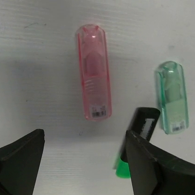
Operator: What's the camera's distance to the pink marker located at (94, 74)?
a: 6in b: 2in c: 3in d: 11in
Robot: a
